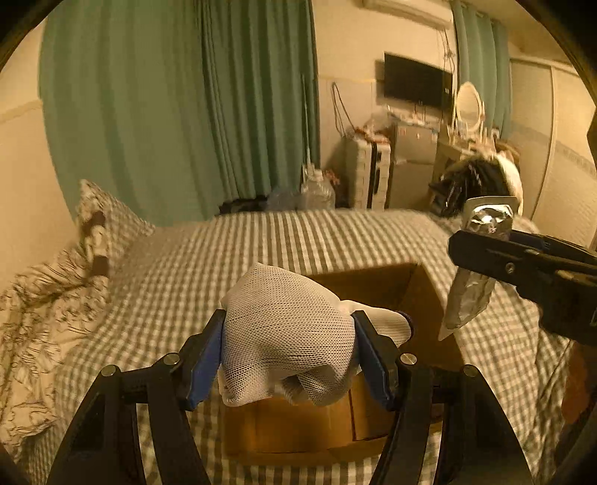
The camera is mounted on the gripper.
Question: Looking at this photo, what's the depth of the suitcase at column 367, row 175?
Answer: about 1.565 m

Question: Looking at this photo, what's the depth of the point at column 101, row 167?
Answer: about 0.581 m

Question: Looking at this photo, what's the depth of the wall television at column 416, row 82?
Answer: about 1.340 m

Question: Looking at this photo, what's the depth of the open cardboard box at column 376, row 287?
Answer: about 0.263 m

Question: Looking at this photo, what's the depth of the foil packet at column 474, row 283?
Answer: about 0.100 m

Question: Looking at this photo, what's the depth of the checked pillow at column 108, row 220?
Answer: about 0.352 m

